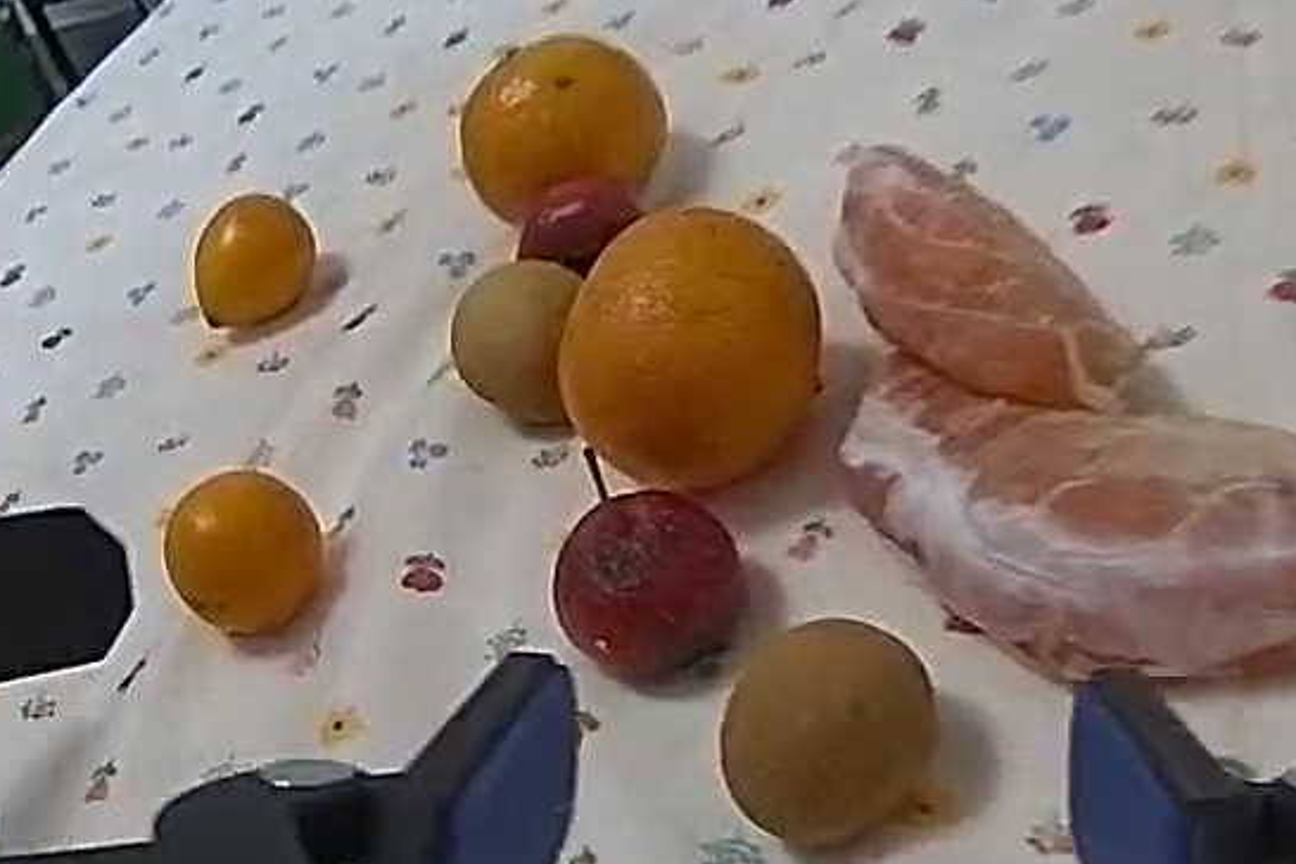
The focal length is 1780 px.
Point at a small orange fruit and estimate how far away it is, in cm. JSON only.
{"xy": [696, 321], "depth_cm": 25.2}
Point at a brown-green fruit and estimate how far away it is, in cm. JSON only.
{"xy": [829, 739], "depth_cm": 20.4}
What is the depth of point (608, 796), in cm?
22.6
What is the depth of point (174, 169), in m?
0.424
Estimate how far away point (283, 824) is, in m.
0.090
